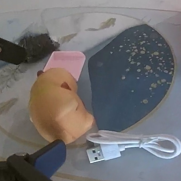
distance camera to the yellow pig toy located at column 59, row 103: 15.2cm
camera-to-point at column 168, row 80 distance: 21.4cm
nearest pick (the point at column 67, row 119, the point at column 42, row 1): the point at column 67, row 119
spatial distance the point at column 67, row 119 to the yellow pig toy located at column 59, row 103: 1.3cm
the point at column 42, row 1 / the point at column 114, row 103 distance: 32.5cm
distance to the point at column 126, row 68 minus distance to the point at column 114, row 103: 3.1cm
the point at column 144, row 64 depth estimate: 23.7cm
